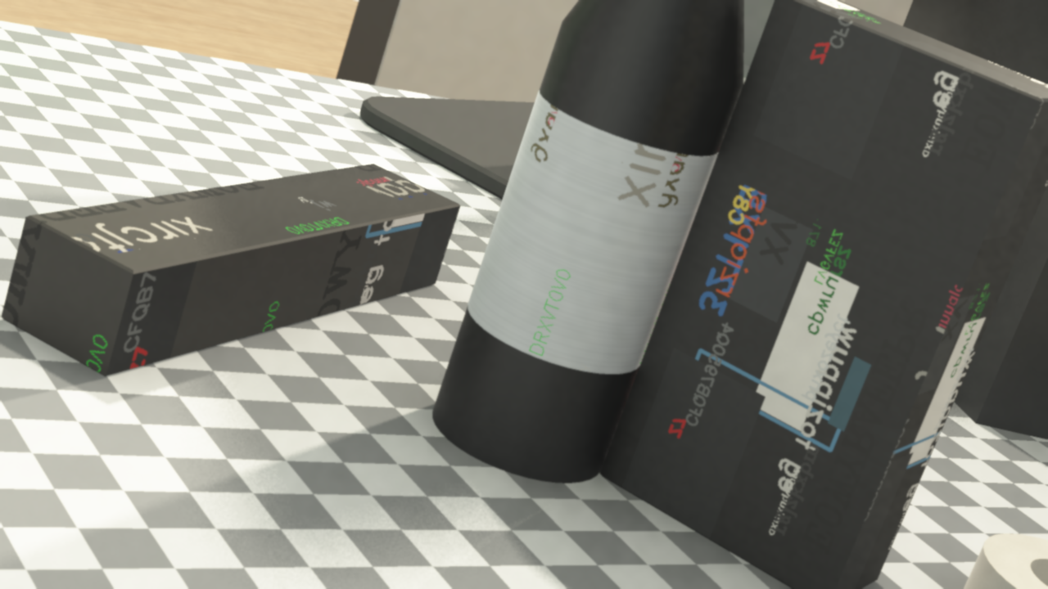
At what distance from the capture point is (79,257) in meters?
0.547

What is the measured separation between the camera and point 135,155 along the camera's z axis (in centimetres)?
76.3

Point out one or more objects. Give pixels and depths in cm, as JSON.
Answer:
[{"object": "box", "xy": [222, 263], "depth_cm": 58.0}]

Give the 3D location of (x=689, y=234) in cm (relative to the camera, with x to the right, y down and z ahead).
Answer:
(5.2, -1.9, 57.4)

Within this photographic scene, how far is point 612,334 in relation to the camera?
56.8 cm

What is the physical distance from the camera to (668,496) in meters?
0.587

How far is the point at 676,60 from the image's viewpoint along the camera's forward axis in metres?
0.539

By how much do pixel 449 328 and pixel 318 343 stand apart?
7.1cm

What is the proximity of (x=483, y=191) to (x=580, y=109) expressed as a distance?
1.114 feet

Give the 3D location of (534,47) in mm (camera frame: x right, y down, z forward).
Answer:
(11, -259, 1903)

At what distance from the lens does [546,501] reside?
56.8cm

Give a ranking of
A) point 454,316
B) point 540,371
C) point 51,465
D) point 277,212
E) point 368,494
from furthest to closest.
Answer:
1. point 454,316
2. point 277,212
3. point 540,371
4. point 368,494
5. point 51,465

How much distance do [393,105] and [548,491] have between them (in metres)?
0.410

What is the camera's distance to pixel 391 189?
70.6 centimetres

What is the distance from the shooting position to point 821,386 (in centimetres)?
55.3

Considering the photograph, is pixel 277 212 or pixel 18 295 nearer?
pixel 18 295

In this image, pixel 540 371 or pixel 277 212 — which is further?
pixel 277 212

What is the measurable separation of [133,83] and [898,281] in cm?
45.4
